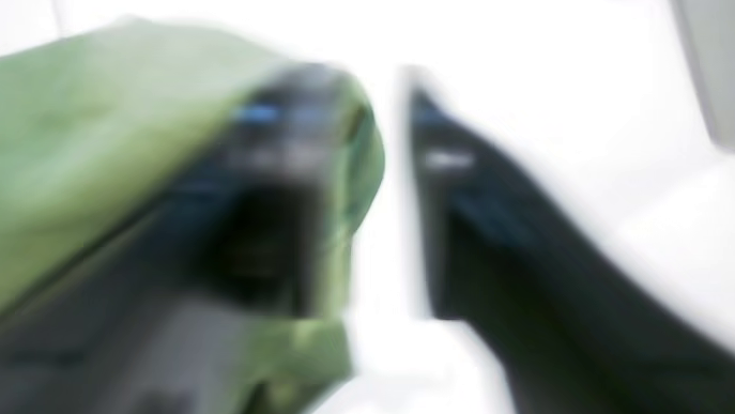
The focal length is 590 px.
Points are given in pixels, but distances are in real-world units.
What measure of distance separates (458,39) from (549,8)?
0.061 m

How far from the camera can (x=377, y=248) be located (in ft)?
0.950

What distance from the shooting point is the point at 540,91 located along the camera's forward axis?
1.045ft

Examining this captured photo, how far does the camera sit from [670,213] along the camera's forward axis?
1.123 feet

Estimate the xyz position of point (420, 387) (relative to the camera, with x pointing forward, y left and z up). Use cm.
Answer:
(29.6, -2.6, -8.7)

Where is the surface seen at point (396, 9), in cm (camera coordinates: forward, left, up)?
(29.4, -1.5, 10.2)

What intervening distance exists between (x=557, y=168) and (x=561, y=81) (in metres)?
0.049

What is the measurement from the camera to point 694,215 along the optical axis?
1.140 feet

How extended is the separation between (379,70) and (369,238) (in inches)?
3.31

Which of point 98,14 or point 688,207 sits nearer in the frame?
point 98,14

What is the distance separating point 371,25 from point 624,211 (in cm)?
17.6

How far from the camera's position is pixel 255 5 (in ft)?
0.896

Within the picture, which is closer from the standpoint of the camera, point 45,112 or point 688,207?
point 45,112

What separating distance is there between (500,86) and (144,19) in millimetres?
181

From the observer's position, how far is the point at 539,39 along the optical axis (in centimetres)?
32.0

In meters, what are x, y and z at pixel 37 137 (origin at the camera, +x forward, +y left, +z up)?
(0.219, 0.125, 0.027)

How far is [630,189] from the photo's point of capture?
13.17 inches

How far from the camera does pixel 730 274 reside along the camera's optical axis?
0.354m

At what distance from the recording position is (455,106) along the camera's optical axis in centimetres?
30.2

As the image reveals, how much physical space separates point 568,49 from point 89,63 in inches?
9.70
